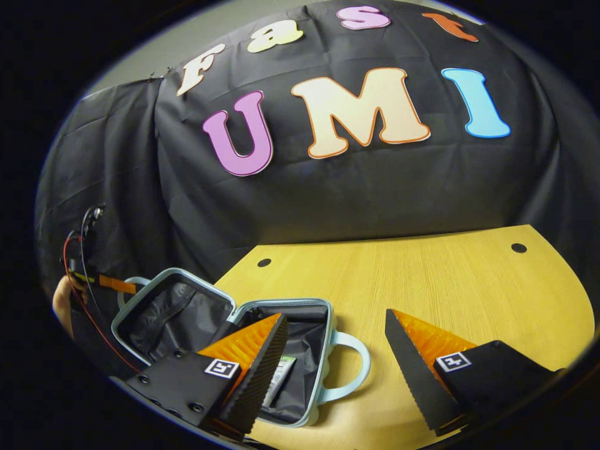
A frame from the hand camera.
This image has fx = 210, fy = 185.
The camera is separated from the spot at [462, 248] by 43.6 centimetres.
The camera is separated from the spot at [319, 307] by 34.8 centimetres.
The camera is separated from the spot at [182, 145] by 71.0 centimetres.
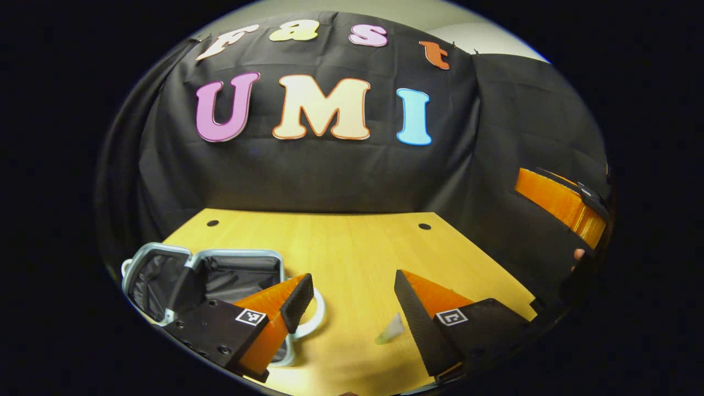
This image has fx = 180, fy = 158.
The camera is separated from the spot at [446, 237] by 56.3 centimetres.
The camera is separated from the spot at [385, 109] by 56.6 centimetres.
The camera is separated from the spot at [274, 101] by 48.7 centimetres.
